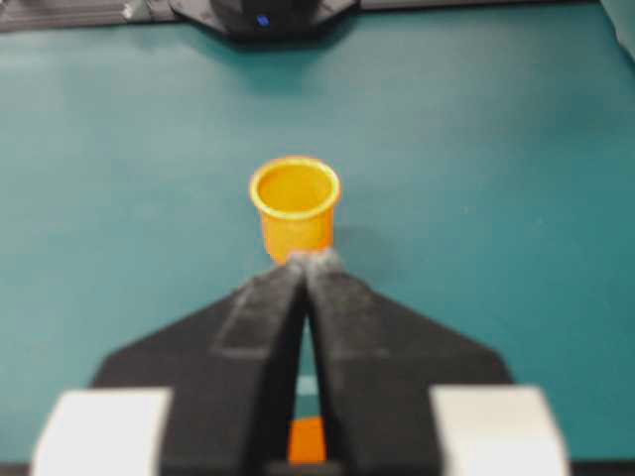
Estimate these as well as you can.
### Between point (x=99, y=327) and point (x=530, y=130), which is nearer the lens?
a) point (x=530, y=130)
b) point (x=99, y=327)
b)

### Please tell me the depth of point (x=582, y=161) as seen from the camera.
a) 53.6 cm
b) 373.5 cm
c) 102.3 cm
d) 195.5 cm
a)

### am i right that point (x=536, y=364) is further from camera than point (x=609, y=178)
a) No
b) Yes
a)

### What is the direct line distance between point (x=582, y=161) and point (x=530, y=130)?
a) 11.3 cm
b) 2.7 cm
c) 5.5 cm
c)

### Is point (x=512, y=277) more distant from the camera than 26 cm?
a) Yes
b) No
a)

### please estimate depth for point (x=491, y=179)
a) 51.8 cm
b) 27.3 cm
a)

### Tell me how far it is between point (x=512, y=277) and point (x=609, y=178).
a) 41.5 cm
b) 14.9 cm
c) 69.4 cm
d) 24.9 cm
b)

